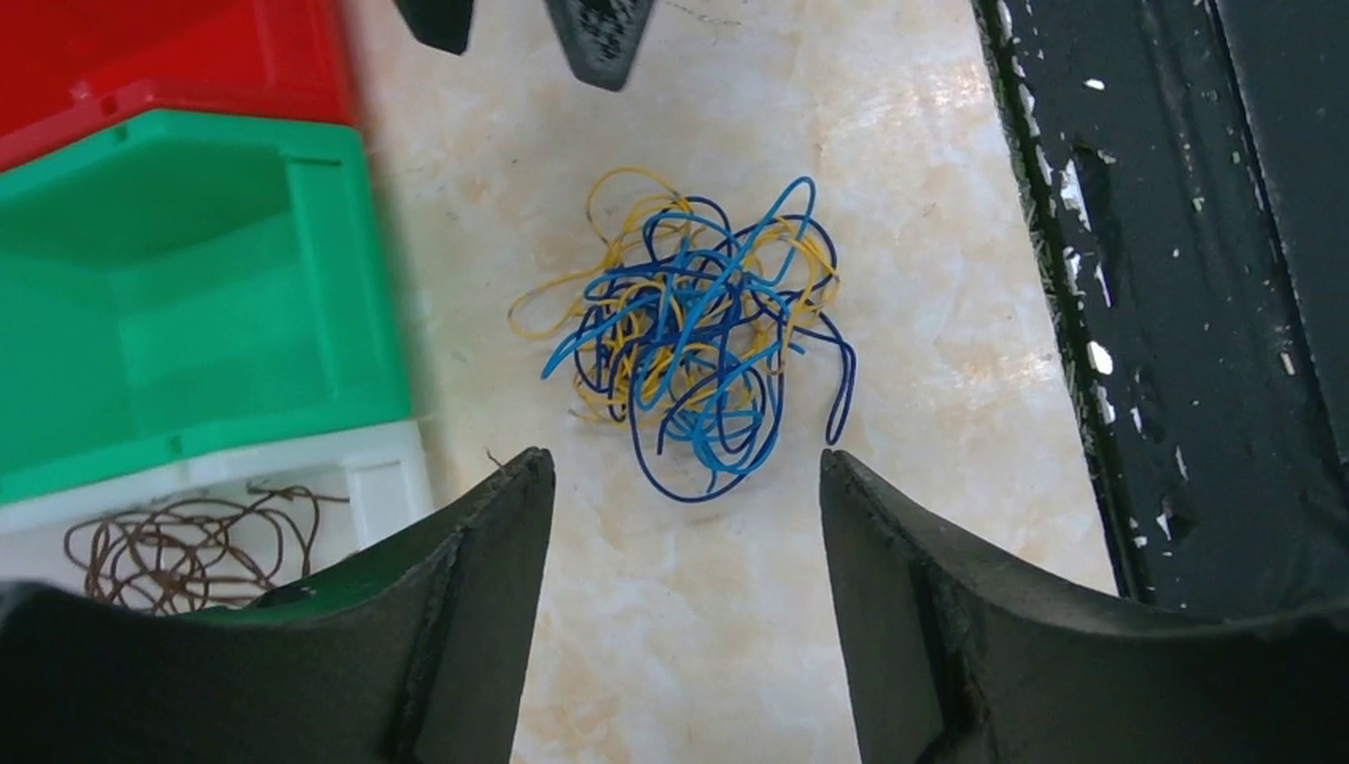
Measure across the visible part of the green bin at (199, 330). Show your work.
Real size: about 12.1 cm
Opposite edges: (140, 115), (206, 452)
Size in the image = sqrt((206 - 140)^2 + (452 - 115)^2) = 343 px
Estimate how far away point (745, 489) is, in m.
0.267
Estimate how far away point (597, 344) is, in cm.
25.6
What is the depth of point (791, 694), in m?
0.263
